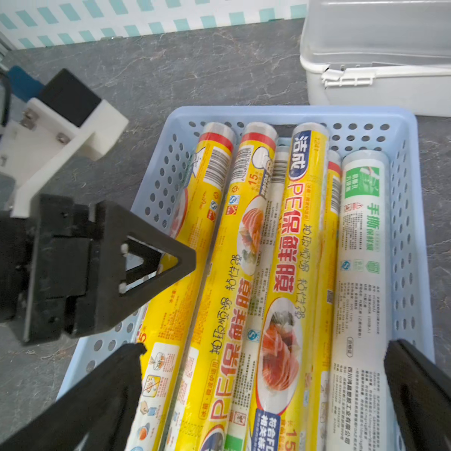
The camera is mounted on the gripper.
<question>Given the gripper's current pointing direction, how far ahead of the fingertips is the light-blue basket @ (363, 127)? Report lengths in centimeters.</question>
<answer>Around 20.5 centimetres to go.</answer>
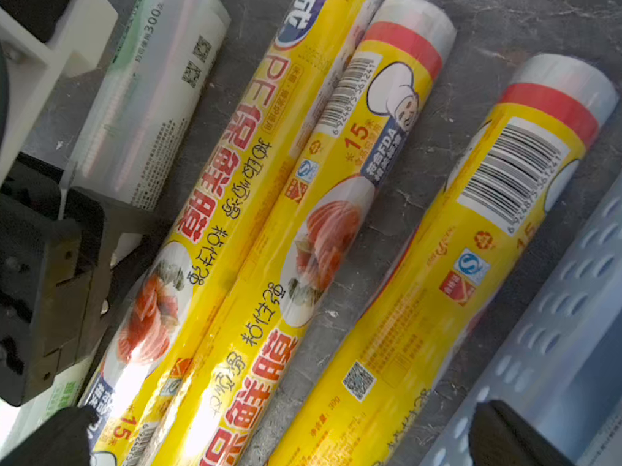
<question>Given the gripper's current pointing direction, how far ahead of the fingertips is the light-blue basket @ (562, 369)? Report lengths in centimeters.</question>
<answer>Around 2.0 centimetres to go.</answer>
